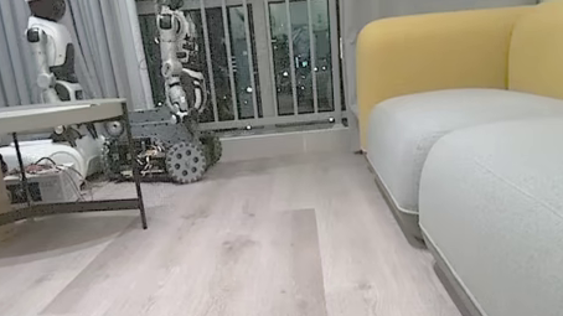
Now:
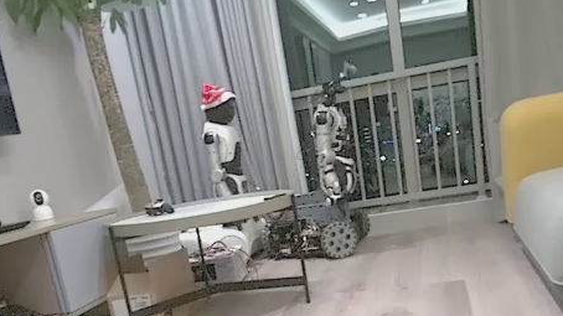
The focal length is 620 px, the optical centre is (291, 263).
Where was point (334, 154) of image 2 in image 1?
[180, 65]
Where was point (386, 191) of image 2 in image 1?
[240, 114]
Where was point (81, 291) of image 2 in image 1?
out of view
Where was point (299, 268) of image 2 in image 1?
[134, 189]
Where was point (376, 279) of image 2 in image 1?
[222, 205]
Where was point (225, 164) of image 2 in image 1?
[53, 68]
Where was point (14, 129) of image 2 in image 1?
out of view
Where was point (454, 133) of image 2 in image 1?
[312, 54]
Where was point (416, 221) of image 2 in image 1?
[270, 147]
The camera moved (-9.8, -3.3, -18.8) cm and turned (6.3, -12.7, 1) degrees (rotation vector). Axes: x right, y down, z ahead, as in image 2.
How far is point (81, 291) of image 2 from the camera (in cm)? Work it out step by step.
Match in image 1: out of view, so can't triangulate
Estimated depth ≈ 239.7 cm
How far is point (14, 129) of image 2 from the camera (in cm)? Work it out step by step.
Match in image 1: out of view, so can't triangulate
Estimated depth ≈ 256.8 cm
